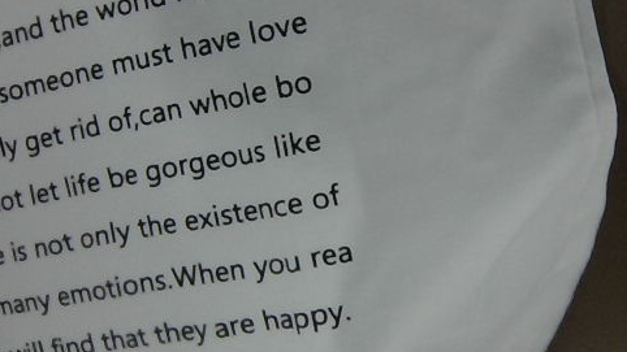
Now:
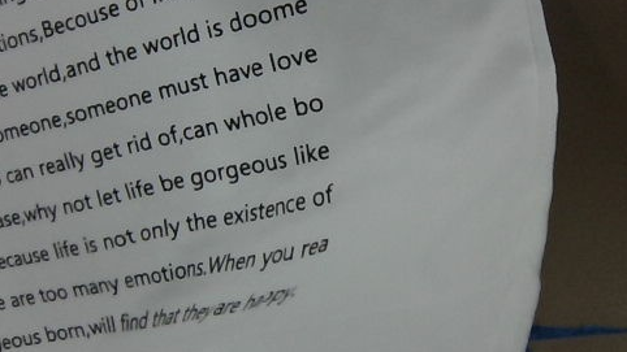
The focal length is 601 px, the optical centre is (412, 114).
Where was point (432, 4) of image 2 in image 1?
out of view
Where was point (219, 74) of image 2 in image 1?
[186, 46]
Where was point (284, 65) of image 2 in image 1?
[266, 36]
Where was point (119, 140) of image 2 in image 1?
[60, 124]
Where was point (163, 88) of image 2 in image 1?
[117, 62]
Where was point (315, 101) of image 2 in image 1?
[302, 81]
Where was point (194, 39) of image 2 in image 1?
[159, 2]
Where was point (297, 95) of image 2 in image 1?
[280, 72]
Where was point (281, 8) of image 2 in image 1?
out of view
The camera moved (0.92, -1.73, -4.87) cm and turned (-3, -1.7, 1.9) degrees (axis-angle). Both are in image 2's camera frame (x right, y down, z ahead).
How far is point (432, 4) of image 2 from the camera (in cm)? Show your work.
In image 1: out of view, so can't triangulate
Estimated depth ≈ 26.1 cm
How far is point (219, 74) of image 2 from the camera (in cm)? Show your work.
In image 1: (186, 46)
Lens distortion: small
Corrected for the turn = (186, 46) rotated by (3, 1.7, -1.9) degrees = (202, 22)
Parallax in y = 22 − 74 = -52 px
Pixels from centre = 22 − 114 = -92 px
Depth = (focal length × move down − pixels from centre × move ahead) / parallax = (601 × (-1.73) − (-92) × (-4.87)) / (-52) = (-1039.73 − 448.04) / (-52) = -1487.77 / (-52) = 28.6 cm
